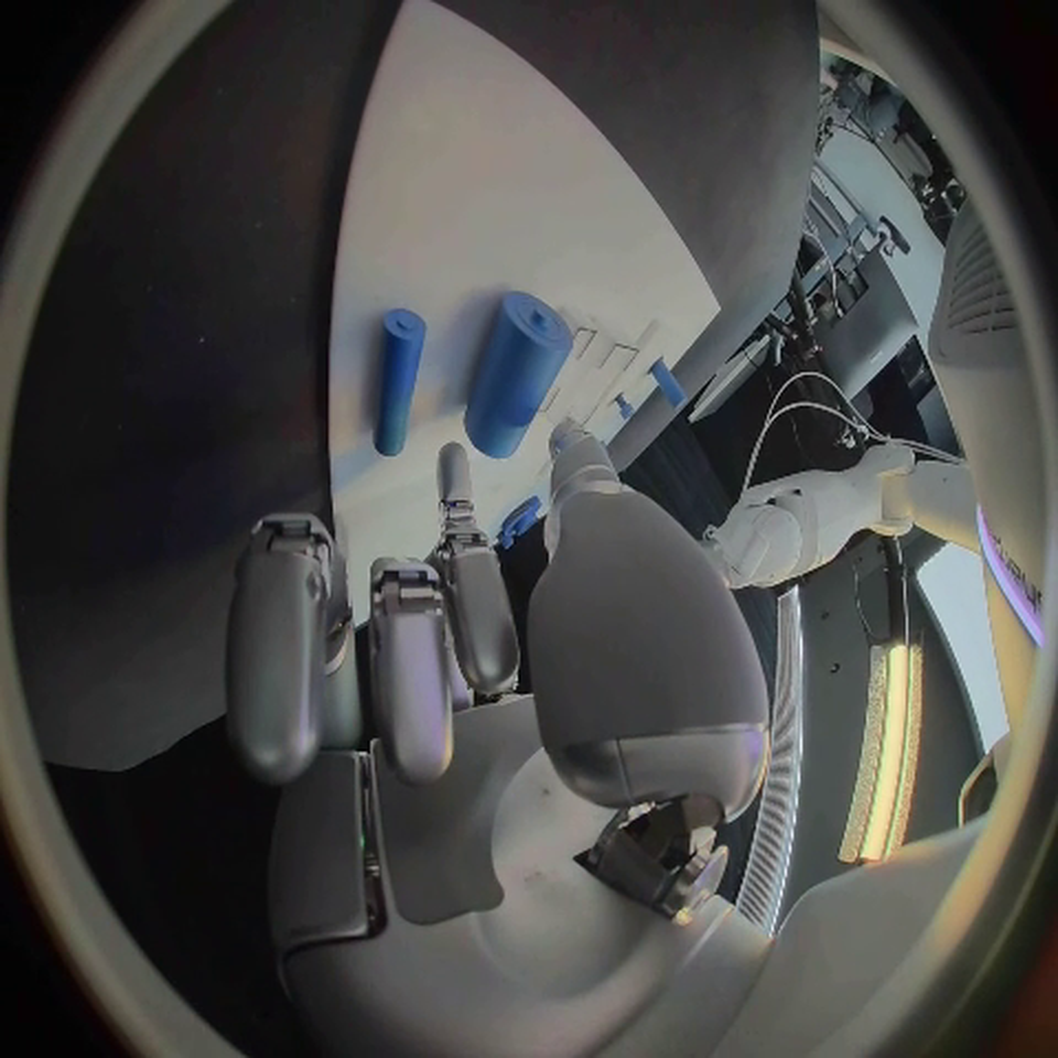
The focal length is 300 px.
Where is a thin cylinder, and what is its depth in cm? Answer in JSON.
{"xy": [395, 378], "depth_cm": 8.9}
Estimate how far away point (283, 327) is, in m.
0.065
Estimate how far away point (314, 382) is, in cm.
8.6
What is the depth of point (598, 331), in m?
0.151
